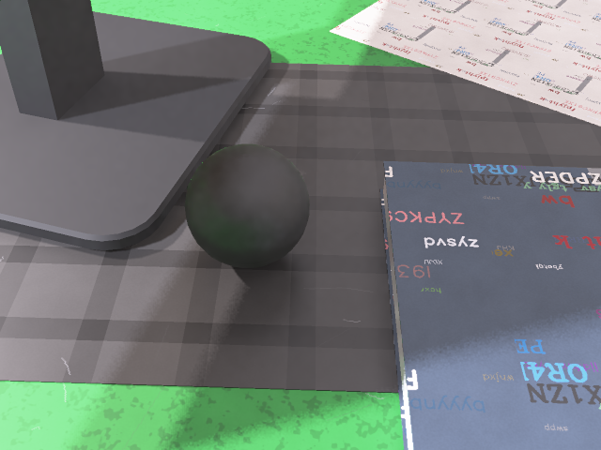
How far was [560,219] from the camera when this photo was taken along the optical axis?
1.074 feet

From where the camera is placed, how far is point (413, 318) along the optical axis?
280mm

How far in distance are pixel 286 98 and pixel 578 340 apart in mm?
241

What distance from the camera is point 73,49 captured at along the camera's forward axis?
1.309ft

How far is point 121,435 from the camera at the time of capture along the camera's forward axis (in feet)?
0.853

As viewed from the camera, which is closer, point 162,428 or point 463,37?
point 162,428

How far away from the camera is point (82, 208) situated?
34.1cm

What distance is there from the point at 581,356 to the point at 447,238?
7.8 cm

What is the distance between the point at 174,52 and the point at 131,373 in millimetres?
254

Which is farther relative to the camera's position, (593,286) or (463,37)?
(463,37)

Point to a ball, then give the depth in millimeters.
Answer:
(247,205), 288 millimeters

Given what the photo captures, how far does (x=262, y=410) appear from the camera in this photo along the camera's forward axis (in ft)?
0.884

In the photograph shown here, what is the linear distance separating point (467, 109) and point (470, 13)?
0.142 m

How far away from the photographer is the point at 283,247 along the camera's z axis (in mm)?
302

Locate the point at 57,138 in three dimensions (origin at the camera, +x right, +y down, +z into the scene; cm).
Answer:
(-13.5, -4.8, 38.5)

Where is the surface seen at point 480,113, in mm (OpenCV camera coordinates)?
(112, -70, 432)

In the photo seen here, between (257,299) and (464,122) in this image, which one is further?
(464,122)

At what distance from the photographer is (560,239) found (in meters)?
0.317
